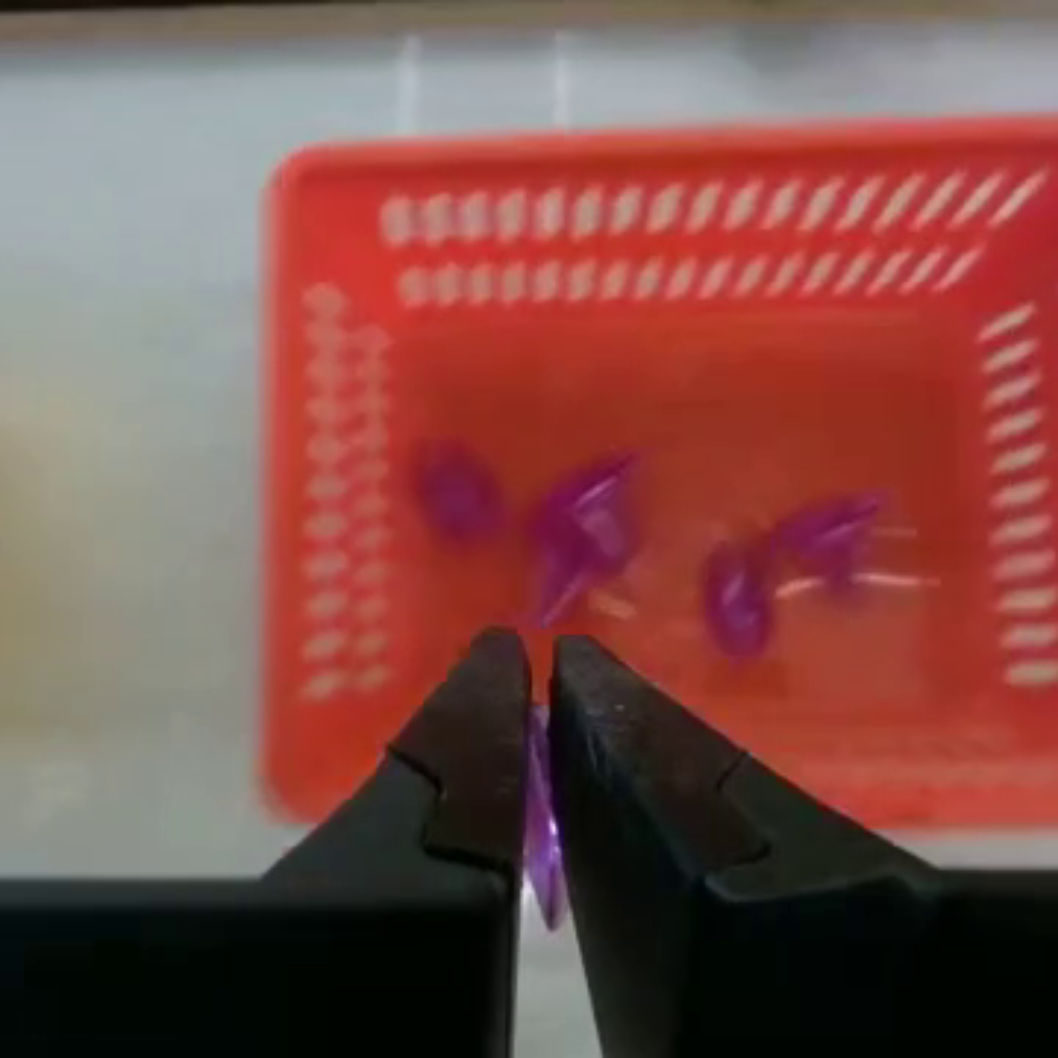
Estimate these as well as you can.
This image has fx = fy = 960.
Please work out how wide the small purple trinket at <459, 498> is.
around 18 mm
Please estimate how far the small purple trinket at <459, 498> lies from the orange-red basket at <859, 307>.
around 96 mm
